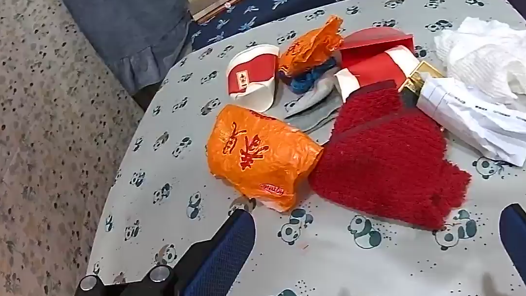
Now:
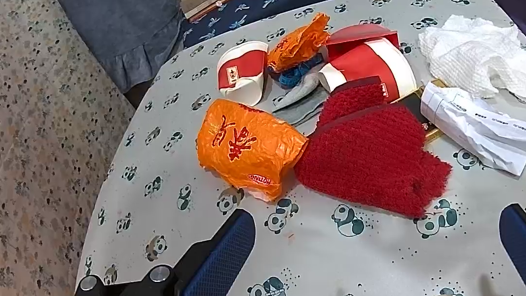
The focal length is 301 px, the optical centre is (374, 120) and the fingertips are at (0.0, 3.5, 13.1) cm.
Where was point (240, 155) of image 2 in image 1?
[252, 164]
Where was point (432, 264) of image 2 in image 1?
[451, 276]
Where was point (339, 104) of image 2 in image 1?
[354, 111]
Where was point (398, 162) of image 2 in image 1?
[416, 172]
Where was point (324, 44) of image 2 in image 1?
[337, 48]
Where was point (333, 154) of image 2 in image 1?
[348, 163]
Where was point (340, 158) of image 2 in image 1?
[356, 169]
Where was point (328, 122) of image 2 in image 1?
[343, 131]
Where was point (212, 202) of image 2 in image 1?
[223, 211]
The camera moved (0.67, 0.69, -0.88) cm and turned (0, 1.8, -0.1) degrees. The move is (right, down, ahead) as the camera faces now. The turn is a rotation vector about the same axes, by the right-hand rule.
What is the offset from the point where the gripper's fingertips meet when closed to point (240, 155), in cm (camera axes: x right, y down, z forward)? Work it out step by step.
Match in image 1: (252, 164)
Lens distortion: too large to triangulate
Depth by eye ≈ 25.8 cm
Right of the camera ≈ -12.4 cm
Down from the camera ≈ 3.2 cm
From the fingertips = (right, down, depth) − fingertips = (-12.4, 3.2, 25.8) − (0.0, 3.5, 13.1) = (-12.4, -0.3, 12.7) cm
Between the fingers? no
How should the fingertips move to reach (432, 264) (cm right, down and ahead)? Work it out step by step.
Match in image 1: (451, 276)
Lens distortion: too large to triangulate
Depth by eye ≈ 20.4 cm
Right of the camera ≈ 4.3 cm
Down from the camera ≈ 10.8 cm
From the fingertips = (right, down, depth) − fingertips = (4.3, 10.8, 20.4) − (0.0, 3.5, 13.1) = (4.3, 7.3, 7.3) cm
Between the fingers? no
